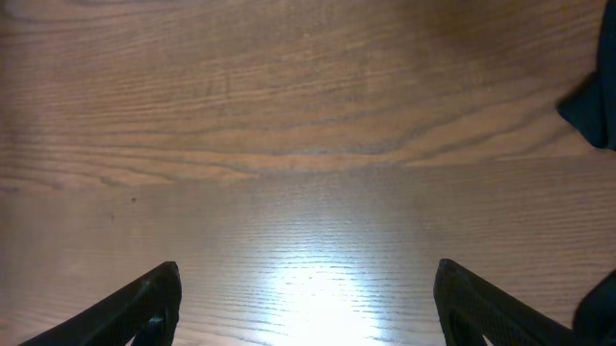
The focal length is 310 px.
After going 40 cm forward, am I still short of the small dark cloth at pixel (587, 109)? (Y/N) N.
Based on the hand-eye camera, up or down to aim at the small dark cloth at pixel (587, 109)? Up, as the camera sees it.
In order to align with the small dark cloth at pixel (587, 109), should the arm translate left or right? From what I can see, right.
